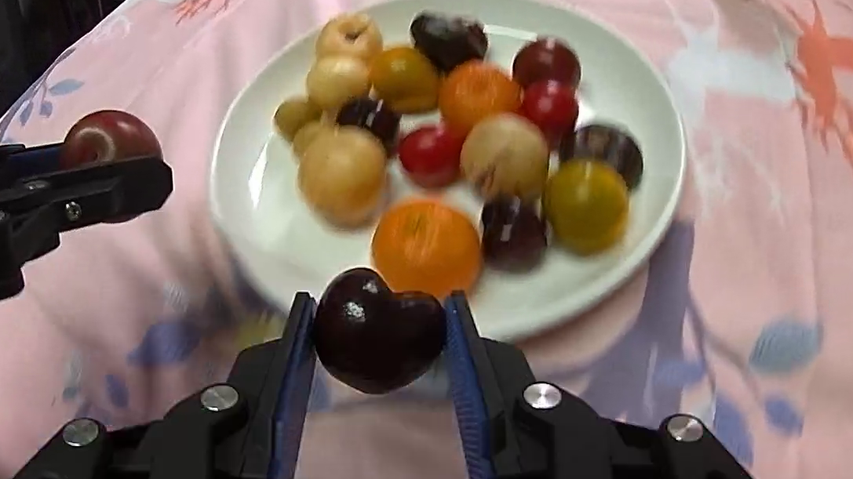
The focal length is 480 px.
> If someone said the dark plum at (378, 339) is to the right of the tomato at (548, 105) in this photo, would they be right?
no
> To make the tomato at (548, 105)'s bounding box enclose the dark plum at (378, 339) as well, do you extend it on the right or left side?
left
> If a horizontal line sweeps down the photo from its top edge, which would it touch first, the tomato at (548, 105) or the dark plum at (378, 339)?
the tomato
